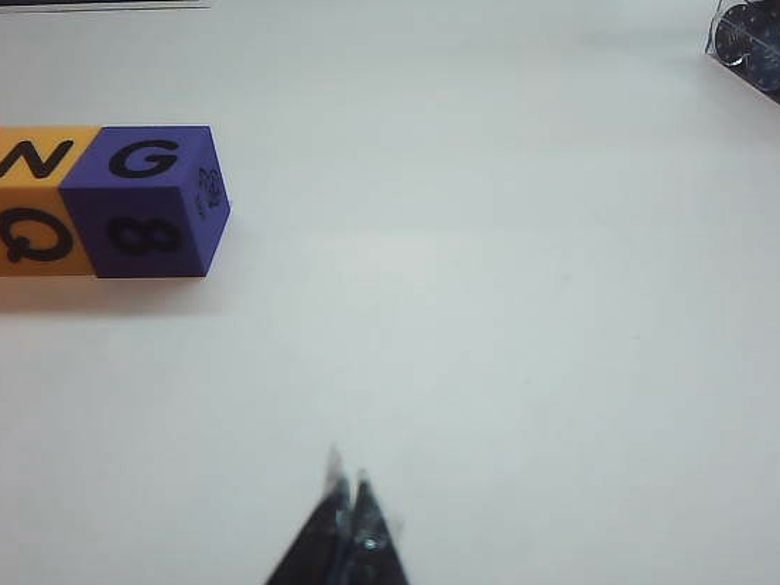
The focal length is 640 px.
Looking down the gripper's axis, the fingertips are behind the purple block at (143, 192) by 0.175 metres.
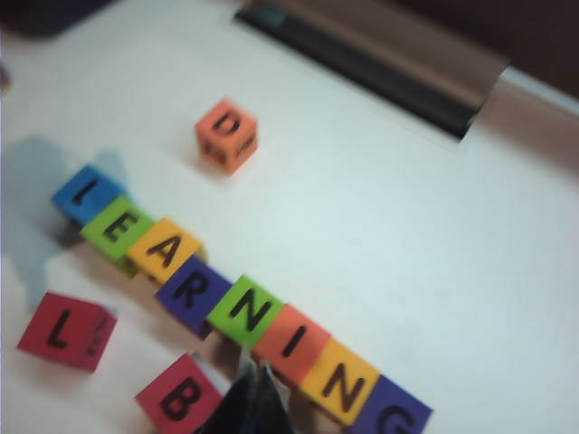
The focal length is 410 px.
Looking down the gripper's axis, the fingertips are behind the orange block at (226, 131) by 0.372 metres.
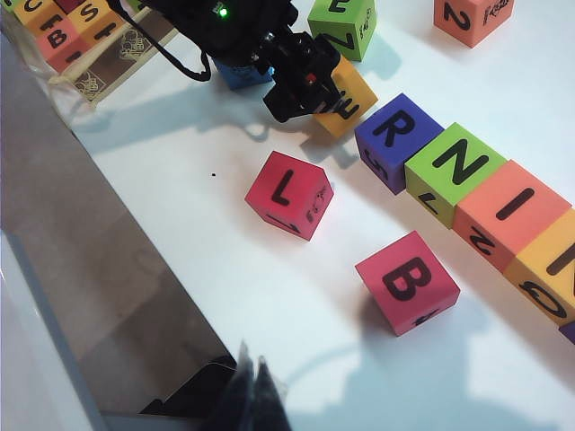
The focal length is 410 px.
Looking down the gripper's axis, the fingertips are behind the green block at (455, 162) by 0.217 metres.
